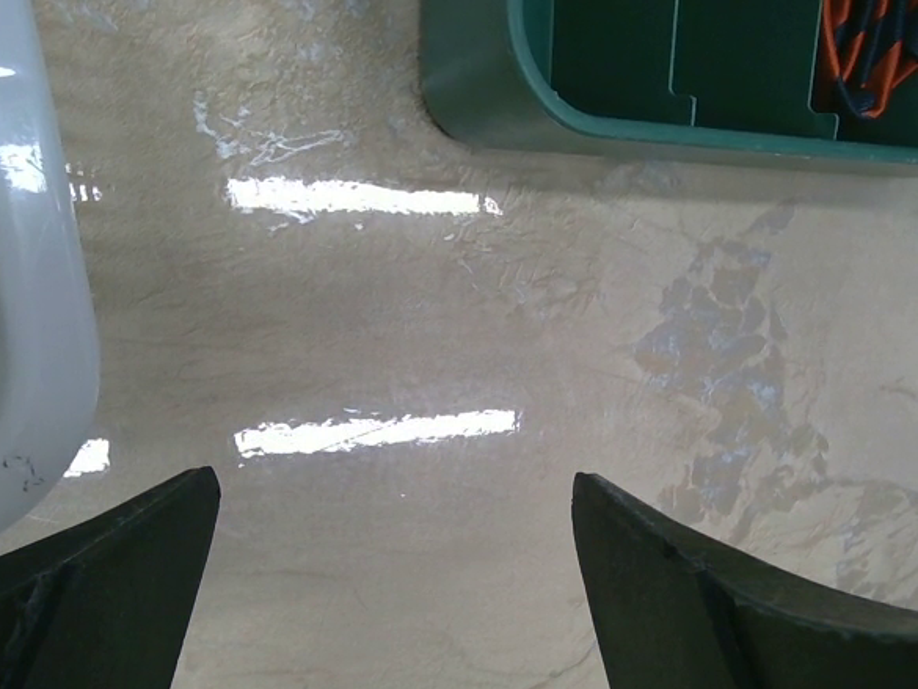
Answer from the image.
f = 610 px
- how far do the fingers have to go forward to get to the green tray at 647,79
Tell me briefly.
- The approach-axis offset between the TCP and the green tray at 647,79 is 11.4cm.
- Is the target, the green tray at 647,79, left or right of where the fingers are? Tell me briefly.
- With respect to the fingers, the green tray at 647,79 is located on the right.
